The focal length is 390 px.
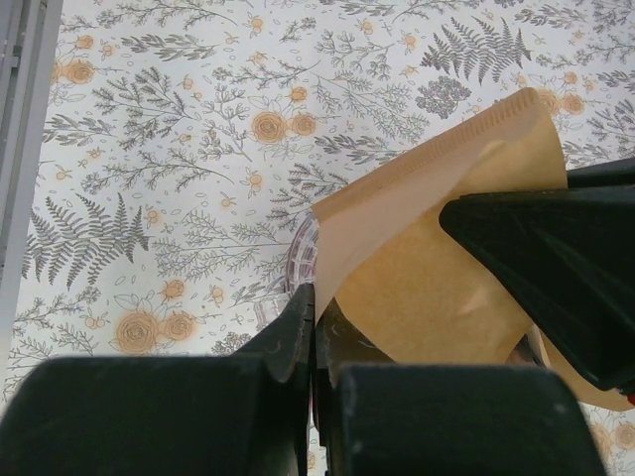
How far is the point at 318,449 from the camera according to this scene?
0.066 meters

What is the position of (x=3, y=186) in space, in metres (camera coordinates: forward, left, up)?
(0.416, 0.343, 0.059)

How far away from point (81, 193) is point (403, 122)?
1.226ft

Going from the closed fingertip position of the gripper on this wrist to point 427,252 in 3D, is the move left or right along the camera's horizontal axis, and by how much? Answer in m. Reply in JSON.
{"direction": "right", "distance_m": 0.046}

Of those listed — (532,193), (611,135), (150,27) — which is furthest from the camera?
(611,135)

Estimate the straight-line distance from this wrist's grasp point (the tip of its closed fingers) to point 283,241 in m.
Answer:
0.280

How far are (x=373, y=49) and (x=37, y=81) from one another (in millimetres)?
396

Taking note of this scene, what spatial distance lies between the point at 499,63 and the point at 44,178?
0.564 metres

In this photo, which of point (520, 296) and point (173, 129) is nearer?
point (520, 296)

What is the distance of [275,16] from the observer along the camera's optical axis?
477 millimetres

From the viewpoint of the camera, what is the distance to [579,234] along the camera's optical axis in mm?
118

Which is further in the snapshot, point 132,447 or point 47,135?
point 47,135

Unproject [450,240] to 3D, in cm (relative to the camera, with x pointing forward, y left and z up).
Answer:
(16.0, -5.5, 0.0)

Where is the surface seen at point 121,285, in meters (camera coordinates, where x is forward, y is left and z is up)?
(0.398, 0.204, -0.045)

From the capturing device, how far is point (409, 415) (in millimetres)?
31

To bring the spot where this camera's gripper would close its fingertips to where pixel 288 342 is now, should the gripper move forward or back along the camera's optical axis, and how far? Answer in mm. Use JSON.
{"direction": "back", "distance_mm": 62}

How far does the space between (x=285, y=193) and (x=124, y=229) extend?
0.176 m

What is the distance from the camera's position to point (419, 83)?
1.585 feet

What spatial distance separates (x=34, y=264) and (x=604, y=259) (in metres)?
0.469

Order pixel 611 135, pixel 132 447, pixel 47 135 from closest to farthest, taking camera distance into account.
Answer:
pixel 132 447 → pixel 47 135 → pixel 611 135

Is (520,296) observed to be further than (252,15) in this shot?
No

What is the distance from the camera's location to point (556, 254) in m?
0.126

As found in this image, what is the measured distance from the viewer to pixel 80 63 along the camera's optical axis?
43.7 centimetres

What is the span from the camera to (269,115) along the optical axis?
452 mm

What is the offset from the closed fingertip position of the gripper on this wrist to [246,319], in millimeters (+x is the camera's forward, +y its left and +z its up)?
(257, 74, -63)

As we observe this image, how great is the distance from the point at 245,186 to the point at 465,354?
12.75 inches

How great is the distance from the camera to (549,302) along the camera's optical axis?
0.444 feet
